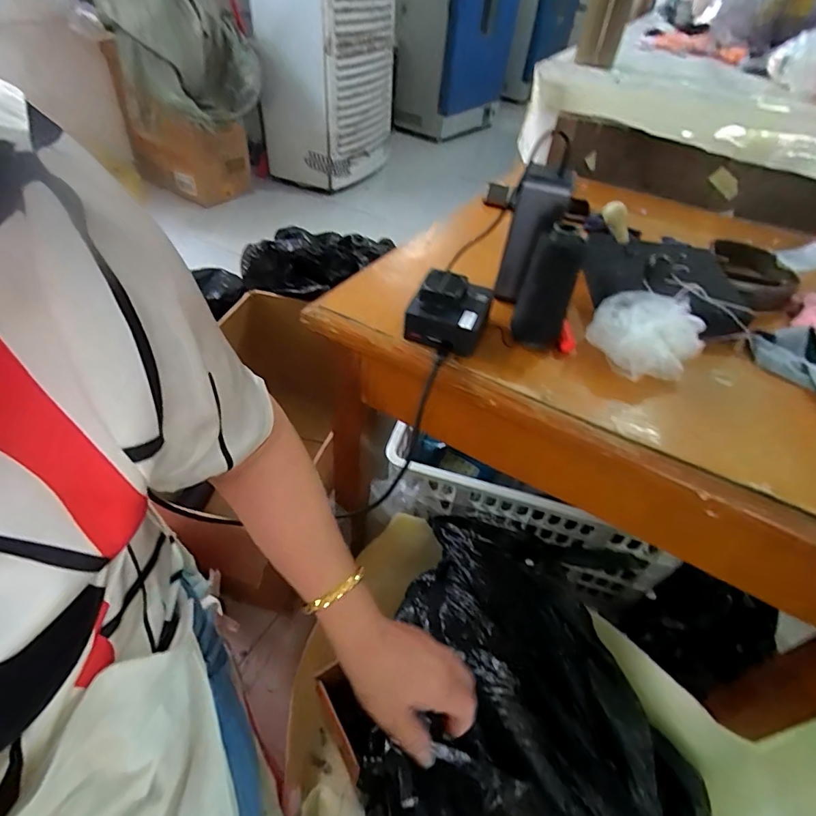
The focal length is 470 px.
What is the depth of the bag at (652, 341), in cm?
44.0
